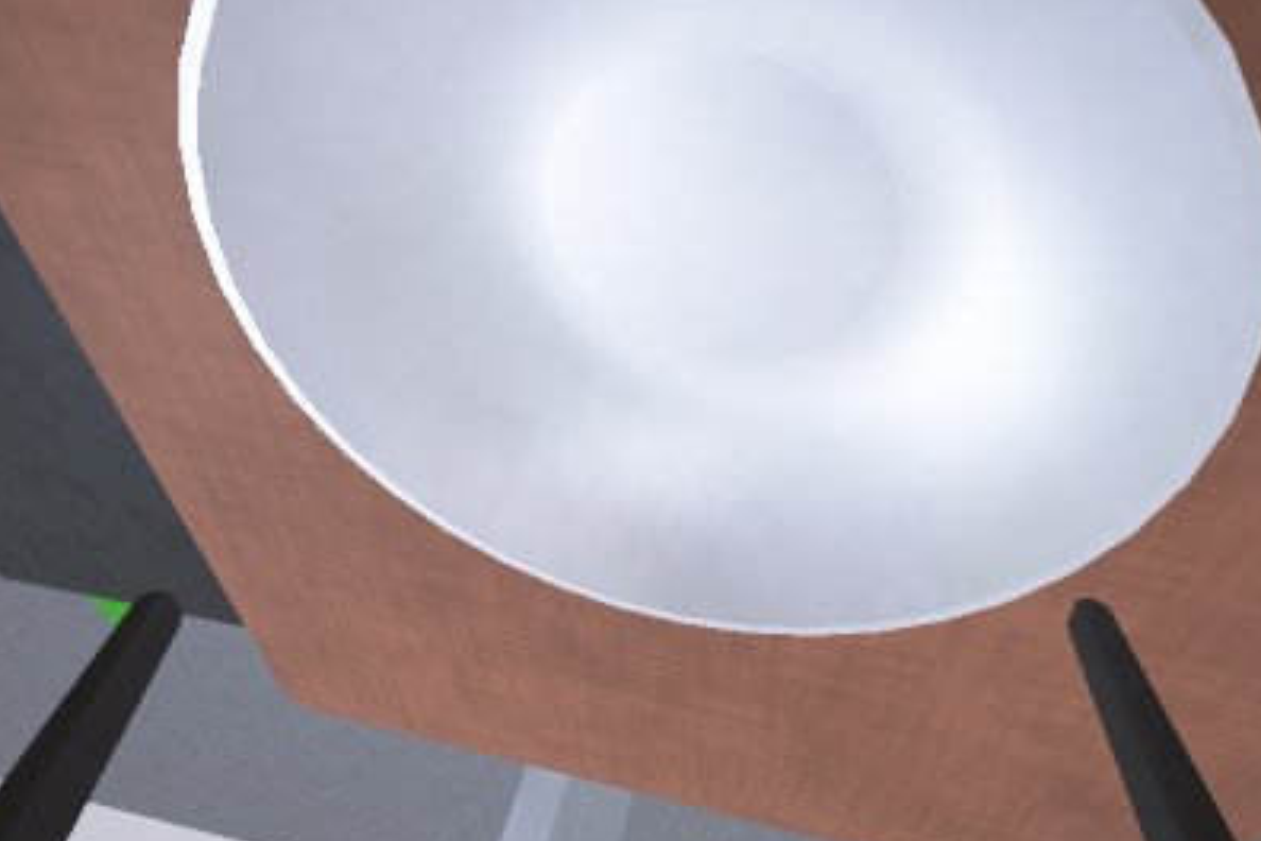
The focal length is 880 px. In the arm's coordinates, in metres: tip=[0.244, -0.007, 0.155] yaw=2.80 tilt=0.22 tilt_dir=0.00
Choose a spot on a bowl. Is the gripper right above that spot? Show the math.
Bowl: pixel (727, 173)
Spot straight below the gripper: (745, 213)
Error right in the picture: about -0.003 m
Error up in the picture: about 0.008 m
Picture right, in the arm's axes = (cos(yaw), sin(yaw)) = (cos(2.80), sin(2.80)) = (-0.942, 0.335)
Picture up, in the arm's axes = (-sin(yaw), cos(yaw)) = (-0.335, -0.942)
Move = error right * picture right + error up * picture up = -0.003 * (-0.942, 0.335) + 0.008 * (-0.335, -0.942) = (0.000, -0.009) m
New position = tip + move = (0.244, -0.007) + (0.000, -0.009) = (0.244, -0.016) m
Length of the move = sqrt(0.000^2 + (-0.009)^2) = 0.009 m
Lined up (within 0.02 m)? 0.009 < 0.02, so yes
